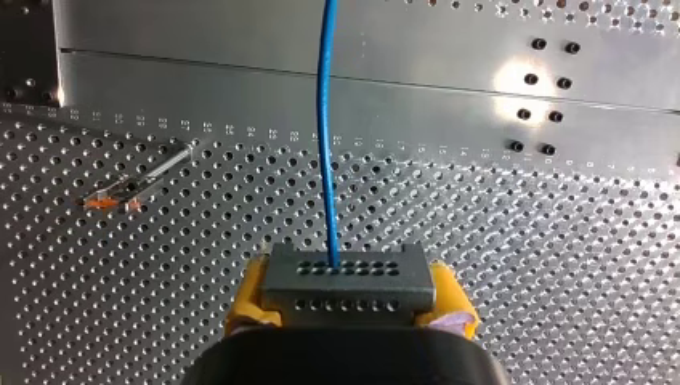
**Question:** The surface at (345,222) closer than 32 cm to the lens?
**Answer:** No

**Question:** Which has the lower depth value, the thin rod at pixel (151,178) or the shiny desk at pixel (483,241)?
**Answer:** The thin rod

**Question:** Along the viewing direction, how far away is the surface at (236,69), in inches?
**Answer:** 16.9 in

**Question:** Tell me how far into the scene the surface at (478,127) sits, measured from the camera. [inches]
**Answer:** 17.6 in

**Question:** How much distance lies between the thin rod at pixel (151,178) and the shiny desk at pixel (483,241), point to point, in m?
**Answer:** 0.313 m

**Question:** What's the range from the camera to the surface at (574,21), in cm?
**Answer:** 41.8 cm

